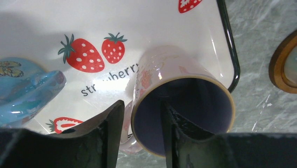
Operator: How far across, left or right, is the strawberry tray seen at <229, 45> from the jaws?
[1] 12 cm to the right
[2] 12 cm to the left
Robot: 1
Operator: If the end effector travels 6 cm straight along where it's pointed, does it stop short of the strawberry tray seen at <229, 45>?
[1] Yes
[2] No
Robot: 1
Operator: Which way is the blue cup seen at <24, 94>, left or right of the gripper jaws?
[1] right
[2] left
Robot: 2
